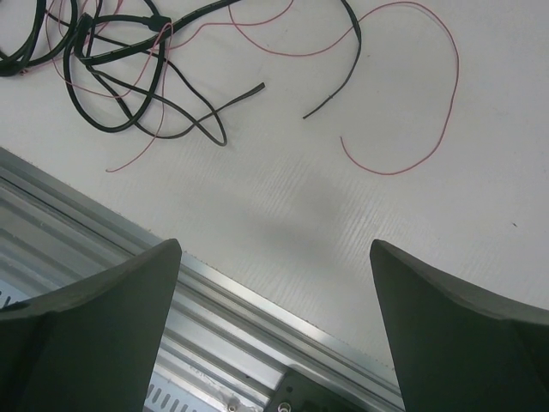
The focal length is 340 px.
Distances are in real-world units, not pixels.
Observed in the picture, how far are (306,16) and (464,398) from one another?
345mm

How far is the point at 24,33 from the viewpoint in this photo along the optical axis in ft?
1.169

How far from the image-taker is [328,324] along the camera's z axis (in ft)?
1.100

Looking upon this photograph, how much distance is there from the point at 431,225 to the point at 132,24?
366 mm

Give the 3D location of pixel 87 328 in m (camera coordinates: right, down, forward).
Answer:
(-0.045, 0.028, 0.080)

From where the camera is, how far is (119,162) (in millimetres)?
351

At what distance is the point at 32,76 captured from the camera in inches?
14.06

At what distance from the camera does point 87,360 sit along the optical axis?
0.079 metres

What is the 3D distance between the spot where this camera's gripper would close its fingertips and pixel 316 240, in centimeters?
19.0

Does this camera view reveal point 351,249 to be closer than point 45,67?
Yes

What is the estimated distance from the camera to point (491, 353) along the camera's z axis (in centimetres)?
6.6

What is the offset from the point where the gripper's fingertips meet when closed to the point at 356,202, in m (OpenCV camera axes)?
(0.081, -0.026, 0.180)

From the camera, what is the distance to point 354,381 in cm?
33.7

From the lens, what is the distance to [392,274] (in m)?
0.123

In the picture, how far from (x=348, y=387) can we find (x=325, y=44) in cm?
34.4

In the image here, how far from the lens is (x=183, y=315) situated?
34.9 centimetres

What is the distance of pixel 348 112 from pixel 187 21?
18.8 centimetres

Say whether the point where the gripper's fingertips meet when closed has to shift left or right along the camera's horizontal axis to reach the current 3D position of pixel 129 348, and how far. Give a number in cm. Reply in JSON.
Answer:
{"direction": "left", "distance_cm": 4.3}

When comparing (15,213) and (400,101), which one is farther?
(15,213)

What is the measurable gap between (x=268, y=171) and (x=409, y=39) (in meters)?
0.186

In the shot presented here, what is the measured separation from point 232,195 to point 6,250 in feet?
0.858

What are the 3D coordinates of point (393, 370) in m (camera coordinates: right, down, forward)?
(0.117, 0.160, 0.331)

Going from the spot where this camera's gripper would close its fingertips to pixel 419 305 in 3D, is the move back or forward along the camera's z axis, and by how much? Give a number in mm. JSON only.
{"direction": "back", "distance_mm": 49}

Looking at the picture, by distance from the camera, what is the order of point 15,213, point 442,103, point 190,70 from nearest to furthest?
point 442,103
point 190,70
point 15,213

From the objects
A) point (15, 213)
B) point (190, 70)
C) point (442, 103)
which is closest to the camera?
point (442, 103)

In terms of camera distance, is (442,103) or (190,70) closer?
(442,103)

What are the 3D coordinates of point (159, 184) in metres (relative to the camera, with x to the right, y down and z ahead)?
(-0.121, -0.026, 0.348)
